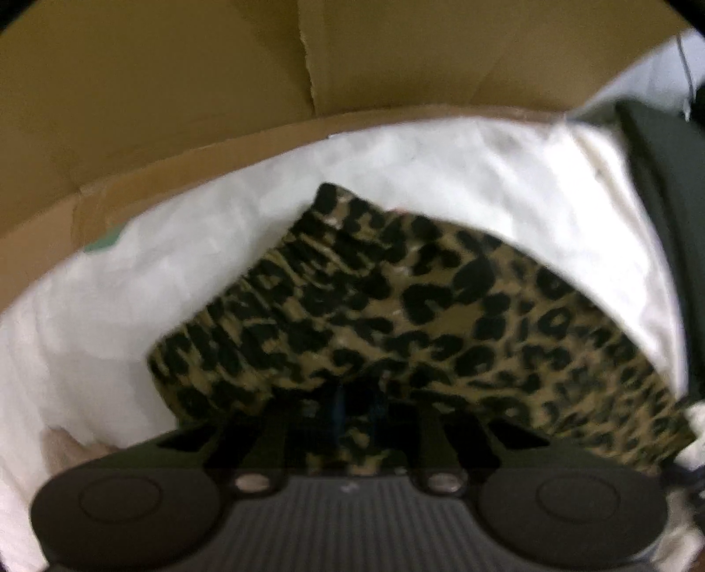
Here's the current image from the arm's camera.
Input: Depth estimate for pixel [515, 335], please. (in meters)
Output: I'd estimate 0.149 meters.
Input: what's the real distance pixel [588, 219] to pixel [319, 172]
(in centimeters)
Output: Looks like 17.9 centimeters.
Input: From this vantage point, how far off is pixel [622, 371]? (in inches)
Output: Roughly 5.8 inches from the viewpoint.
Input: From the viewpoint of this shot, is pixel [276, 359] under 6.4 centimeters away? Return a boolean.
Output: False
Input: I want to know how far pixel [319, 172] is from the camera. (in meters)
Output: It's 0.178 meters away.
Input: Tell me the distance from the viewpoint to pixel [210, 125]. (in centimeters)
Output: Close to 18.7 centimeters.
